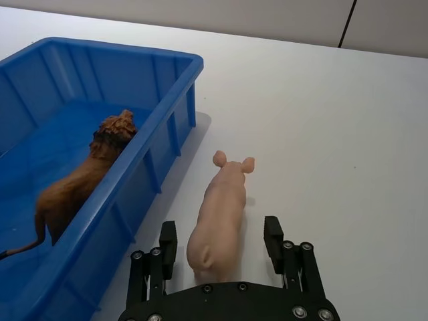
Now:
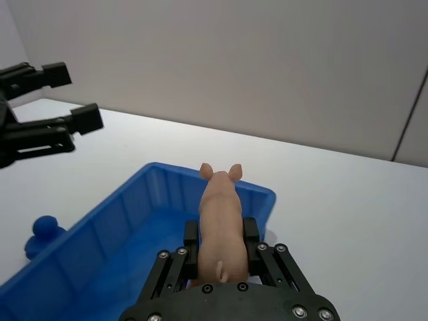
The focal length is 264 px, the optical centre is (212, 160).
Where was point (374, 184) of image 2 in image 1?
[319, 68]
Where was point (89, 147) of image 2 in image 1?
out of view
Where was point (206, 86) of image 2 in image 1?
out of view
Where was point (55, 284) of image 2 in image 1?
out of view
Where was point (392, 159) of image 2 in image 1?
[339, 45]
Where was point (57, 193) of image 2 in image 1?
out of view
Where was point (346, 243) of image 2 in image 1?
[285, 120]
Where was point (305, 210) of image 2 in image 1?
[244, 94]
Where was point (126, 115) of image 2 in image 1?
[35, 13]
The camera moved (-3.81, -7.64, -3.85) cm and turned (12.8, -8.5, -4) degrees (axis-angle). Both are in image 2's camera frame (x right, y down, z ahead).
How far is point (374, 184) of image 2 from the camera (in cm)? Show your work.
Same point in image 1: (319, 68)
Lens distortion: small
With the camera's turn undone = (319, 68) rotated by (-12.8, 8.5, 4) degrees = (366, 135)
Disparity in y = 135 - 184 = -49 px
Pixels from centre = 135 - 160 = -25 px
Depth = (focal length * move down - pixels from centre * move ahead) / disparity = (264 * (-7.64) - (-25) * (-3.85)) / (-49) = (-2016.96 - 96.25) / (-49) = -2113.21 / (-49) = 43.1 cm
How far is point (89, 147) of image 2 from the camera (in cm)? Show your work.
Same point in image 1: out of view, so can't triangulate
Depth by eye ~ 54.9 cm
